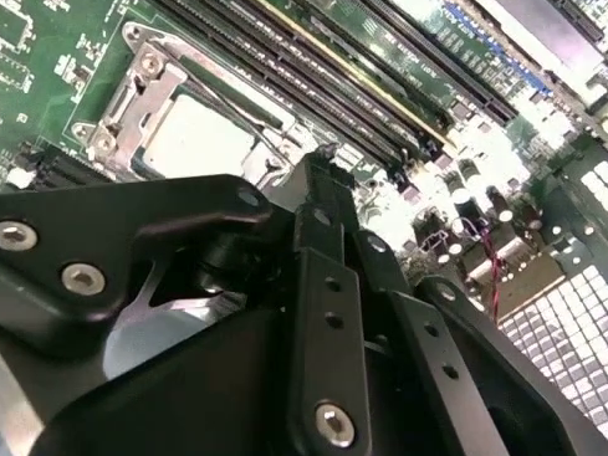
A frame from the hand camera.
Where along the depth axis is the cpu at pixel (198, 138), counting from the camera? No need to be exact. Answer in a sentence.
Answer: Relative to the camera, the cpu at pixel (198, 138) sits at a depth of 0.22 meters.
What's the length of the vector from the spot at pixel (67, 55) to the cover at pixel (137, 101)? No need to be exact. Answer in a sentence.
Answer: The actual distance between the spot at pixel (67, 55) and the cover at pixel (137, 101) is close to 0.03 meters.
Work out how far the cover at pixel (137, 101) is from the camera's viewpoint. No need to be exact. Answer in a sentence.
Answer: The range from the camera to the cover at pixel (137, 101) is 0.21 meters.
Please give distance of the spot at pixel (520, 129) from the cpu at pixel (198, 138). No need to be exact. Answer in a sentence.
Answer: The Euclidean distance from the spot at pixel (520, 129) to the cpu at pixel (198, 138) measures 0.14 meters.
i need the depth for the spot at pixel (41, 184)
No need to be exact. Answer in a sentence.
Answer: The spot at pixel (41, 184) is at a depth of 0.23 meters.
